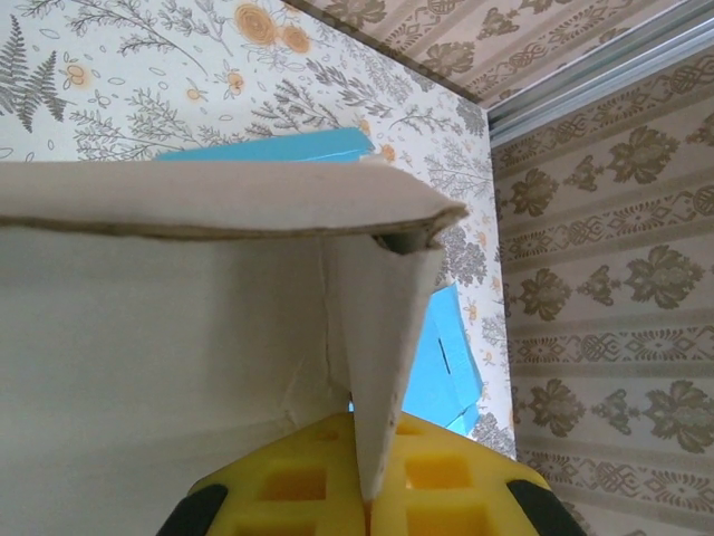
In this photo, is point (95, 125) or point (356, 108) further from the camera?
point (356, 108)

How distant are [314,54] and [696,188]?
41.3 centimetres

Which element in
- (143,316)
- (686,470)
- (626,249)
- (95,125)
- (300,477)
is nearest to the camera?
(300,477)

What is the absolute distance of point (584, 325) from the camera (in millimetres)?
517

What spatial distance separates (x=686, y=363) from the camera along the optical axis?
43.0 centimetres

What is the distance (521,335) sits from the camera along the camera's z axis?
583 millimetres

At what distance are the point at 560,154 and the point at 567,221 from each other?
0.304 feet

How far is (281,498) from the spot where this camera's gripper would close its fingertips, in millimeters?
28

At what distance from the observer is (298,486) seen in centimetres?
7.2

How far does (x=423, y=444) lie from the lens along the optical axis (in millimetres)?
74

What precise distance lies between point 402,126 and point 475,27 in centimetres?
13.4

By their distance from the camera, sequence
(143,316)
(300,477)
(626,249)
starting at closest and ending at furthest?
(300,477), (143,316), (626,249)

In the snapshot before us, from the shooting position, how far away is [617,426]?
18.63 inches

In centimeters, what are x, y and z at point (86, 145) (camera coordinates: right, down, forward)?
(-18.5, -8.2, 29.1)

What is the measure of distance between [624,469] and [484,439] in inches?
5.88

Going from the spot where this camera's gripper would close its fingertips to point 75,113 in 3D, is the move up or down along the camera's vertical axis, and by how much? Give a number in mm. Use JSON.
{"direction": "up", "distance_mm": 139}

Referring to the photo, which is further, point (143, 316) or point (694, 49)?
point (694, 49)

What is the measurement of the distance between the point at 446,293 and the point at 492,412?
0.511 feet

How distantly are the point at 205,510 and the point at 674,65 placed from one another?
0.611 meters

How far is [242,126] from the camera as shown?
1.202ft

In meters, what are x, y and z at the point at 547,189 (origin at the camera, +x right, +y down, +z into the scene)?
(0.250, -0.105, 0.581)

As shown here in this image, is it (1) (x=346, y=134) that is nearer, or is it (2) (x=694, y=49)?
(1) (x=346, y=134)

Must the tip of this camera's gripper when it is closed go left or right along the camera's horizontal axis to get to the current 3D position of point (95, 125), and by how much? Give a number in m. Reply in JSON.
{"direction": "left", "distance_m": 0.183}

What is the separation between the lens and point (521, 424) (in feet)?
1.858

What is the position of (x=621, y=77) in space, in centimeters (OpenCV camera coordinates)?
(30.8, -22.3, 50.7)

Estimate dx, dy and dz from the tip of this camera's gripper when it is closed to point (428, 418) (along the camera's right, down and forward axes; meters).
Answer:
(0.065, 0.109, 0.324)

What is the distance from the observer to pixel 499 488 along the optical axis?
2.41 inches
